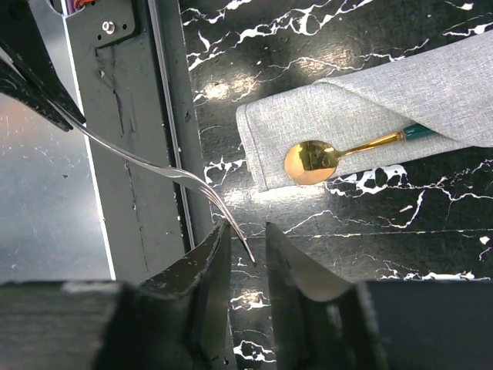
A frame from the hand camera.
Operator: Looking at the image, is the gold spoon situated on the gripper's left or right? Tell me briefly.
Robot: With respect to the fingers, the gold spoon is located on the right.
Operator: How far forward, along the gripper's axis, is the gold spoon from the tips of the jaws? Tell me briefly.
Robot: The axial distance from the jaws to the gold spoon is 10.4 centimeters.
